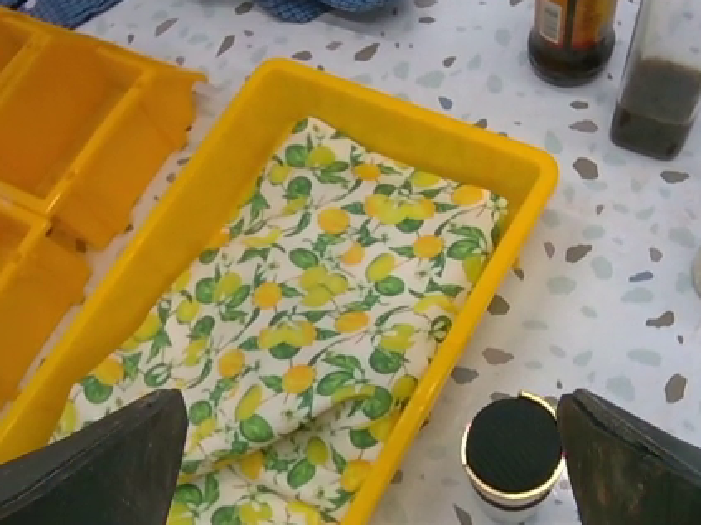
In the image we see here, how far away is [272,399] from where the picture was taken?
39.4 centimetres

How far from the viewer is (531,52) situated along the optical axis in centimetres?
52.2

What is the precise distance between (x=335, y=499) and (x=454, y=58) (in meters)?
0.372

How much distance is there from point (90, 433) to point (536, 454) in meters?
0.182

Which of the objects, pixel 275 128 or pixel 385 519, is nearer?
pixel 385 519

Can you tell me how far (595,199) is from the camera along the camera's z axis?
0.477m

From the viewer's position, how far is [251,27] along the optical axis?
0.628 m

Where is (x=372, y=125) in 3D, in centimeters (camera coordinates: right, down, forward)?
(1.7, -10.3, 50.3)

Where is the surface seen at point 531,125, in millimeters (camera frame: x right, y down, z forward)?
(142, -107, 517)

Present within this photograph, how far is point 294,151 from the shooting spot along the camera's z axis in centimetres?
53.0

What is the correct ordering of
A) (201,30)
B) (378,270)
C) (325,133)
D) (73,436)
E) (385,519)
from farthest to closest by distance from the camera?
(201,30) > (325,133) > (378,270) > (385,519) > (73,436)

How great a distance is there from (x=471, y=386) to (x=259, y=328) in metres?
0.148

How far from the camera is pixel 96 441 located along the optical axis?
108 mm

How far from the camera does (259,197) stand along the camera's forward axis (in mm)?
522

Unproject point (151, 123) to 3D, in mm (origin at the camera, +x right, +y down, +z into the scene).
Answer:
(-159, -111, 540)

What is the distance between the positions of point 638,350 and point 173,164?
0.401m

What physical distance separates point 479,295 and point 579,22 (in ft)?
0.711

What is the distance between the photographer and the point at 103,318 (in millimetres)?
457

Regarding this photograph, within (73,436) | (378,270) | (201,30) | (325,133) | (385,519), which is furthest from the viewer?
(201,30)

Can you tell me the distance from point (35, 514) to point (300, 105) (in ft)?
1.562

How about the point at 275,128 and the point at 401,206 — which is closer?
the point at 401,206

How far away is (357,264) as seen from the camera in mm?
463

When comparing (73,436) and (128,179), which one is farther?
(128,179)
